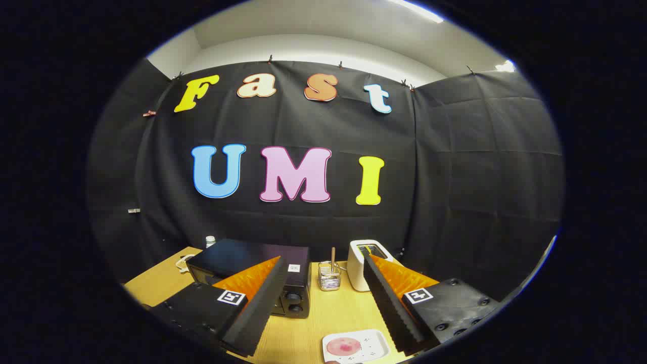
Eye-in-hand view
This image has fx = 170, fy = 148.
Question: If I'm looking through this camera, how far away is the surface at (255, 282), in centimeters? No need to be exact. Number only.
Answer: 9

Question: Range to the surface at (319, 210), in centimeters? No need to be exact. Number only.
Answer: 85

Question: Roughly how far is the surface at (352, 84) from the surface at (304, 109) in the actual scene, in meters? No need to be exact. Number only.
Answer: 0.42

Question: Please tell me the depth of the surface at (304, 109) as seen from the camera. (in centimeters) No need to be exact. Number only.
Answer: 82

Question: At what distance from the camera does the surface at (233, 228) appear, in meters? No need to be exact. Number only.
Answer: 0.74

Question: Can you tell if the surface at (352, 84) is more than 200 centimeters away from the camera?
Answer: No.

